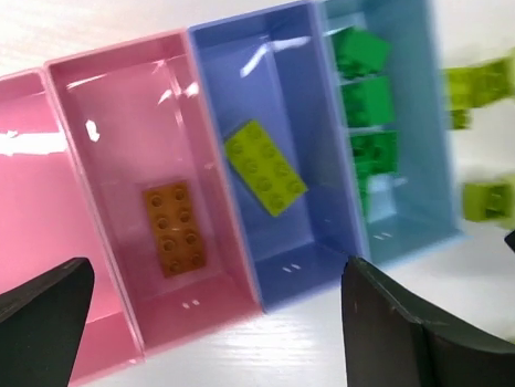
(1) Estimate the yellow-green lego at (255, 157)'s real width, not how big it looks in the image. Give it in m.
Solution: 0.032
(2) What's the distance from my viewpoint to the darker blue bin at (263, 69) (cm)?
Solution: 30.5
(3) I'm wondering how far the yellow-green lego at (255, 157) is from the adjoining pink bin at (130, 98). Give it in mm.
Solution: 92
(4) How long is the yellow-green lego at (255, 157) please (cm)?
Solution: 6.3
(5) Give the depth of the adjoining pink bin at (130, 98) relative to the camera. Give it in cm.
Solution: 28.7
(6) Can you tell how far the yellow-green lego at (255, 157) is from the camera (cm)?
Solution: 29.6
